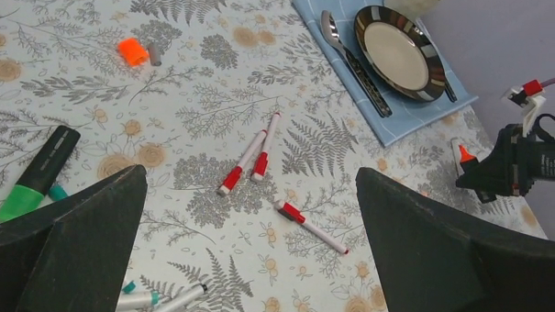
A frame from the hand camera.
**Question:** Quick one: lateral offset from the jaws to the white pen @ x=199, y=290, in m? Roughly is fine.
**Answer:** Probably 0.05 meters left.

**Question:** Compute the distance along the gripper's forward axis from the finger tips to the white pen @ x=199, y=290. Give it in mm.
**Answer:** About 23 millimeters, forward only.

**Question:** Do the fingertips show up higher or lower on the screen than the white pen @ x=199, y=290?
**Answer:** In the picture, the fingertips appear higher than the white pen @ x=199, y=290.

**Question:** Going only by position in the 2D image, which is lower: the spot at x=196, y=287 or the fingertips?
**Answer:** In the 2D image, the spot at x=196, y=287 appears lower than the fingertips.

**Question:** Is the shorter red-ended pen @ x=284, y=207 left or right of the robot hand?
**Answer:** For the shorter red-ended pen @ x=284, y=207, it's right.

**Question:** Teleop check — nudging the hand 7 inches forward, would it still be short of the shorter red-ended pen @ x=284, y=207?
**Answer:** No

